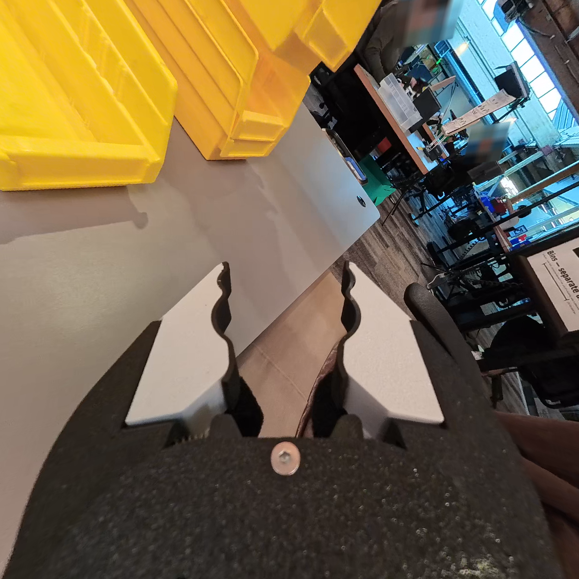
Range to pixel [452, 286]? Roughly 3236mm.
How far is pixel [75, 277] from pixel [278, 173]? Roughly 330mm.
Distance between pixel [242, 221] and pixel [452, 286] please Roughly 3691mm.
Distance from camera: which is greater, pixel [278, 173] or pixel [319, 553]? Pixel [278, 173].
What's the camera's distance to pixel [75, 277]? Roughly 167mm.
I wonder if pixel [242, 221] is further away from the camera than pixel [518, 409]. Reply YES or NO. NO.
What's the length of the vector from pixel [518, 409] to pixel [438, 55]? Roughly 6142mm.
